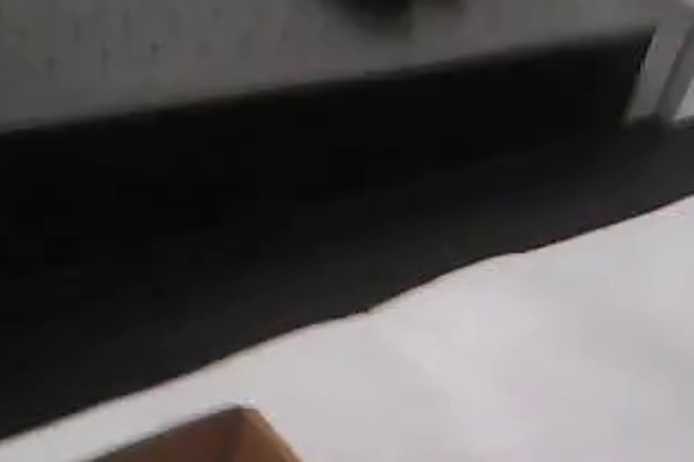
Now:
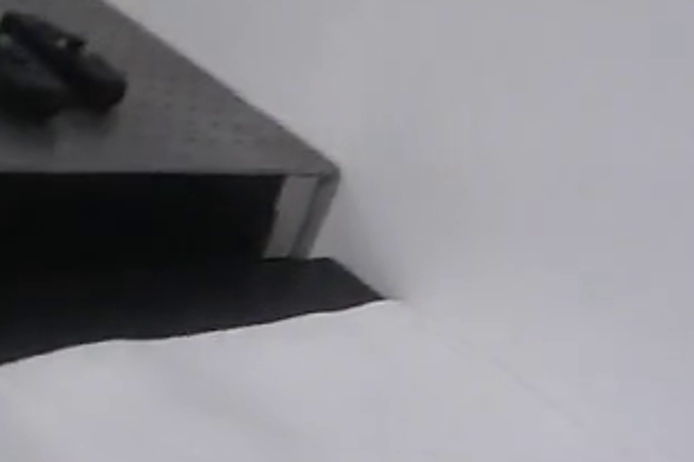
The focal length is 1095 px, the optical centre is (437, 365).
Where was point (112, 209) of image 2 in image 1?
[473, 99]
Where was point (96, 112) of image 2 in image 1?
out of view
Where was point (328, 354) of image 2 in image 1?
out of view
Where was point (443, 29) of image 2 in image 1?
out of view
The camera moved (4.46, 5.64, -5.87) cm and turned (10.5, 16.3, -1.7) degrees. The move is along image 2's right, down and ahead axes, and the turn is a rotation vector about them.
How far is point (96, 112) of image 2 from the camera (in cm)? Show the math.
Match in image 1: out of view, so can't triangulate
Depth by eye ≈ 71.0 cm
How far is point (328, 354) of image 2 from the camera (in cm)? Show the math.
Match in image 1: out of view, so can't triangulate
Depth by eye ≈ 68.1 cm
